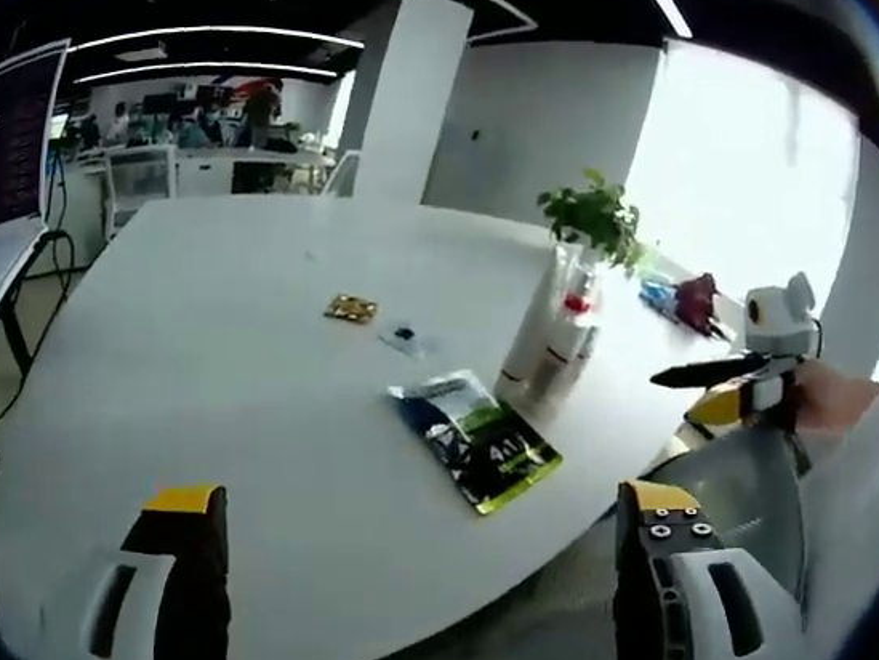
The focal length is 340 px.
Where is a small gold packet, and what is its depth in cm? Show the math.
Pixel: (353, 309)
Endpoints: (331, 303), (374, 314)
Span in the image = √((374 − 331)² + (314 − 303)²) = 44 px
Physical span ≈ 6.5 cm
Distance from the camera = focal length × physical span ÷ span in the image = 340 × 6.5 ÷ 44 = 50.2 cm
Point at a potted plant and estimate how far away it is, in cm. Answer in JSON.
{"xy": [594, 215], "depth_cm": 93.9}
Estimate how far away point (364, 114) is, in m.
2.443
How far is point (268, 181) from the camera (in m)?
2.848
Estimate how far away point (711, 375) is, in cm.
26.5
